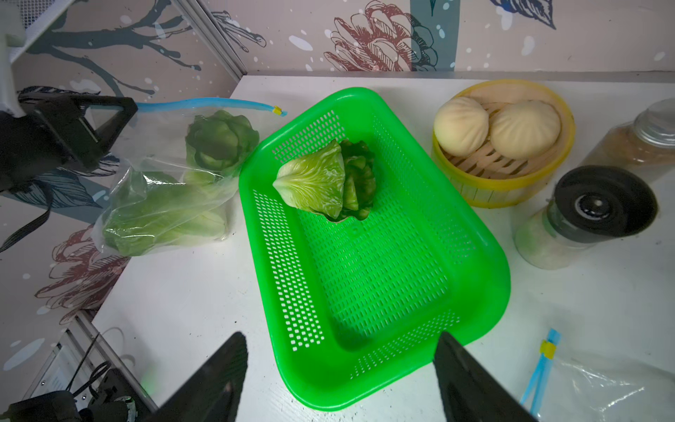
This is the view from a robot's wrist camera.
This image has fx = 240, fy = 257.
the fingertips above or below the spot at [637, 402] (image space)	Above
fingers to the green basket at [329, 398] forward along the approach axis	7.0cm
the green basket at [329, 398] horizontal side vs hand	Left
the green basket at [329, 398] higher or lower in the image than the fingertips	Lower
